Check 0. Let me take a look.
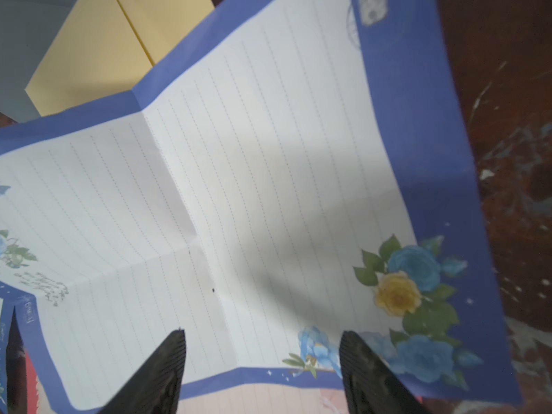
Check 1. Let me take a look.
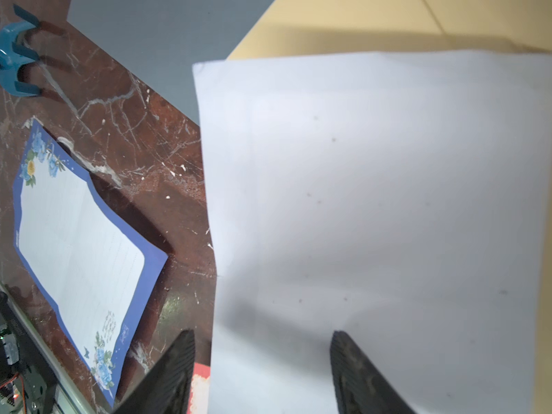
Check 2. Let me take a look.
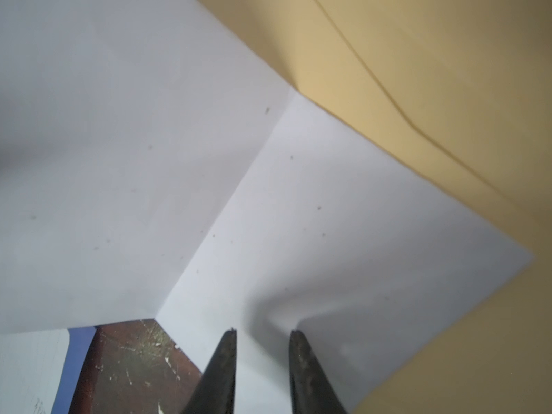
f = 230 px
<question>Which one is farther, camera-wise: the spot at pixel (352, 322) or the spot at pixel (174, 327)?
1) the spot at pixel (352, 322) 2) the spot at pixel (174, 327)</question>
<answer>2)</answer>
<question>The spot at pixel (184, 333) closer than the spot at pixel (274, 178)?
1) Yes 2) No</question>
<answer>2)</answer>
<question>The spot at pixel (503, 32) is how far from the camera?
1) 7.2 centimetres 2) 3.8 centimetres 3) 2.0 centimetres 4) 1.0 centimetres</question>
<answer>1)</answer>
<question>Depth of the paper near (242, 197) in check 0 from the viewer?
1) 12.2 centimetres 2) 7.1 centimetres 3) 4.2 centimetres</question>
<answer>1)</answer>
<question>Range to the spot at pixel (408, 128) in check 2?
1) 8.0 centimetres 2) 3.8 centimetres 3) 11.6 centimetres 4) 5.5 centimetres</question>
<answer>1)</answer>
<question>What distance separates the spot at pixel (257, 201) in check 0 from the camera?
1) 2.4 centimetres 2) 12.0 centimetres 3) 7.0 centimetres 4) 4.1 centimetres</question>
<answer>2)</answer>
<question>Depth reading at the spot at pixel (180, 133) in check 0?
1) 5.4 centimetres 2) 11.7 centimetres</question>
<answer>2)</answer>
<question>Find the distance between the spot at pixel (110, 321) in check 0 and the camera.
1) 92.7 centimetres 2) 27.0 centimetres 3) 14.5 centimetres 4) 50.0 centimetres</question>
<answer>3)</answer>
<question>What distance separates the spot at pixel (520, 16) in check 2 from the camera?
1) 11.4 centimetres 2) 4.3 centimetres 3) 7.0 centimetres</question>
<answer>3)</answer>
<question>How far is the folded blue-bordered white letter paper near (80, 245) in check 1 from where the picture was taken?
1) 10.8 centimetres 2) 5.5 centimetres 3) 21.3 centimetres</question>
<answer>3)</answer>
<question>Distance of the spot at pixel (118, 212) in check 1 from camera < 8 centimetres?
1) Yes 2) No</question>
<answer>2)</answer>
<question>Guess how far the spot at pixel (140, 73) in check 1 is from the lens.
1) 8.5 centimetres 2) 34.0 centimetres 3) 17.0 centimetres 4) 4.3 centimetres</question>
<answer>3)</answer>
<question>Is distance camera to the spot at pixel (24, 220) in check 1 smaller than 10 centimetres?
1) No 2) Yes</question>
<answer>1)</answer>
